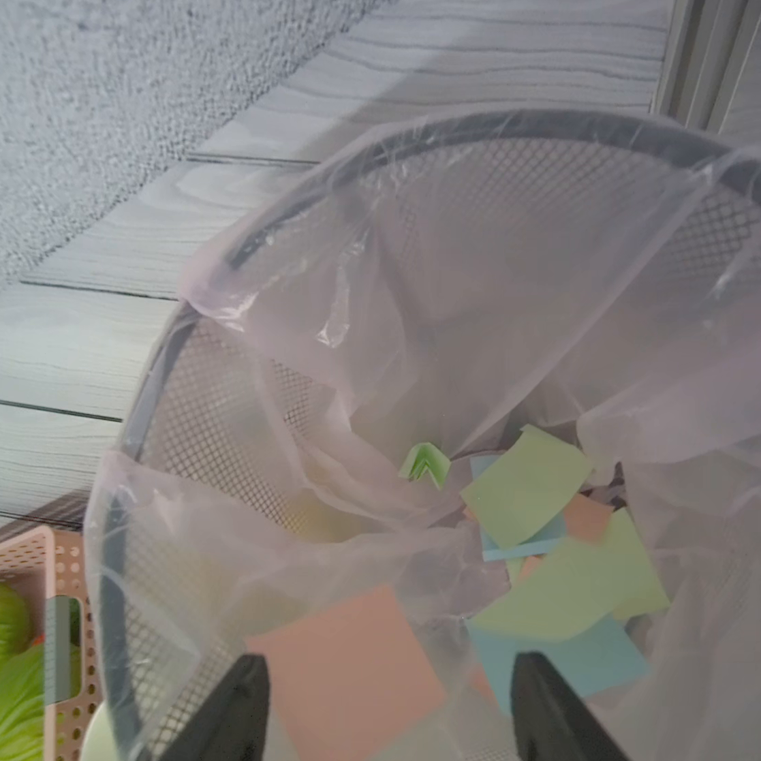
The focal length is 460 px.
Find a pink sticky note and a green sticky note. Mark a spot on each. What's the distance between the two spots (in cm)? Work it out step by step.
Pink sticky note: pixel (356, 685), depth ≈ 18.7 cm
Green sticky note: pixel (524, 488), depth ≈ 29.0 cm
Offset in the image plane ≈ 11.2 cm
Depth offset = 29.0 - 18.7 = 10.3 cm
Total distance = sqrt(offset in the image plane^2 + depth offset^2) = sqrt(11.2^2 + 10.3^2) = 15.2 cm
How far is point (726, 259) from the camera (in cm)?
13.2
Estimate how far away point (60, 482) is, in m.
0.420
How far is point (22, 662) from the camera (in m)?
0.407
